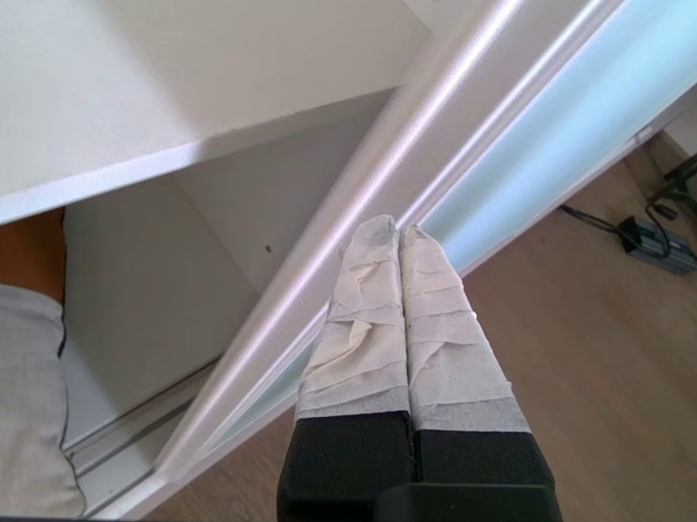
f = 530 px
I need the actual distance from point (x=173, y=303) to point (x=594, y=256), not the on-screen one.
(A) 60 centimeters
(B) 106 centimeters
(B)
How far is point (x=182, y=291) from me, looking through this camera?
(A) 76 centimeters
(B) 40 centimeters
(A)
Need the farther of point (x=111, y=465) and point (x=672, y=451) from the camera.
(A) point (x=111, y=465)
(B) point (x=672, y=451)
(B)
From this vantage point, how far off is point (x=173, y=303)?
(A) 145 centimeters
(B) 75 centimeters
(B)
Is the camera closer to point (x=594, y=256) than to point (x=623, y=400)?
(A) Yes
(B) No
(B)
At what distance from the camera does point (x=602, y=483) appear?
(A) 100 centimeters
(B) 175 centimeters
(A)
